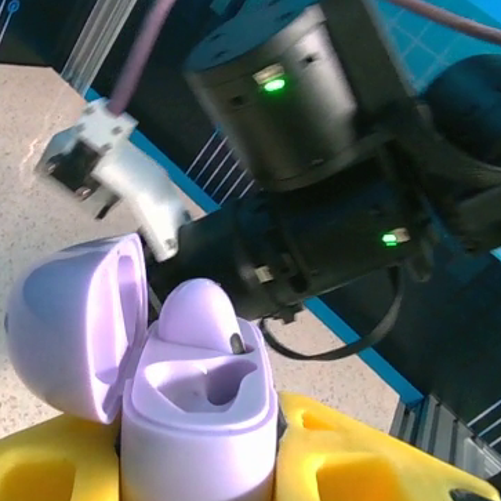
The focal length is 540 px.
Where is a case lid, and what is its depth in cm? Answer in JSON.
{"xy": [75, 322], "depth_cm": 6.6}
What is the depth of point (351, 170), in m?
0.225
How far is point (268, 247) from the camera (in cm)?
23.7
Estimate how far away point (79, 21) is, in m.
0.835
